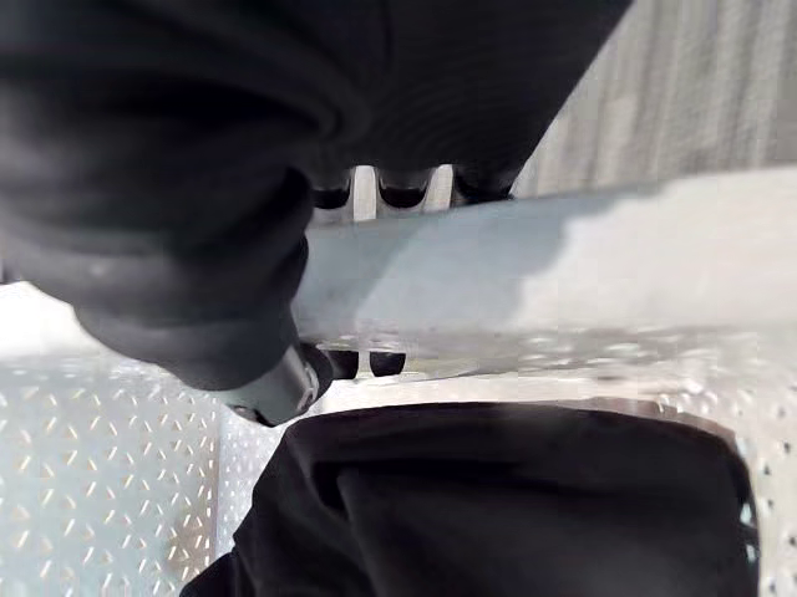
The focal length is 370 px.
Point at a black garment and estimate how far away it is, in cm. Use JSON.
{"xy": [498, 511], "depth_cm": 12.4}
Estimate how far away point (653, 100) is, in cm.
56.0
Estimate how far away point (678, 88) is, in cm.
53.6
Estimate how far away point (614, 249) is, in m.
0.074
